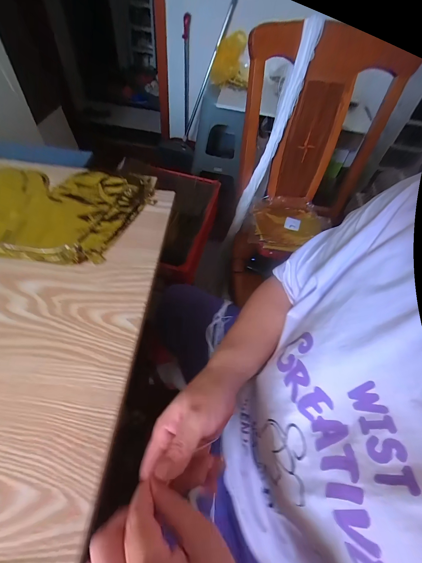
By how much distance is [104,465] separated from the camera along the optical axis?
0.24 metres

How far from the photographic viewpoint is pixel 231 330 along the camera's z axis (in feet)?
1.11

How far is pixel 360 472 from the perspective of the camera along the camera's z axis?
0.609 ft

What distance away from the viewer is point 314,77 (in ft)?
2.48

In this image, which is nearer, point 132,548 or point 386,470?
point 132,548

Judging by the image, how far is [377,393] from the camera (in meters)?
0.21

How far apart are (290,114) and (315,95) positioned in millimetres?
99

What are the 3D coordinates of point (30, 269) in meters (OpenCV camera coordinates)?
(-0.254, -0.017, 0.360)

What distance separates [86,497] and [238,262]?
0.75 m

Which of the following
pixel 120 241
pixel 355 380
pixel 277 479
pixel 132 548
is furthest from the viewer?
pixel 120 241

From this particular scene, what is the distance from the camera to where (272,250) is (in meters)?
0.81

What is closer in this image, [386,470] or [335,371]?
[386,470]

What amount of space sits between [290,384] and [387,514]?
10.9 cm

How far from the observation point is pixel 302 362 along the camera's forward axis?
0.25m

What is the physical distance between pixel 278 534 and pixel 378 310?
263mm

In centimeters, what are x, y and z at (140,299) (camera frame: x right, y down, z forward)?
(-9.5, 2.4, 34.3)

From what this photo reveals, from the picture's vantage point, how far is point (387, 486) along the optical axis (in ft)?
0.56

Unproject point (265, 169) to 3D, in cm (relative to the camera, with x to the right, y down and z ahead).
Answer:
(18.2, -37.6, 85.8)

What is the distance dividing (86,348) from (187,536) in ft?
0.67

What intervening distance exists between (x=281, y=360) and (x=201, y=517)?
0.15 meters

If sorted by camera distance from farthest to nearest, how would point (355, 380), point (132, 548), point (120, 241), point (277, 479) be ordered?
point (120, 241) → point (277, 479) → point (355, 380) → point (132, 548)

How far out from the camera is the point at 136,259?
1.265ft

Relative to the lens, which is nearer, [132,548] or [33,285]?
[132,548]
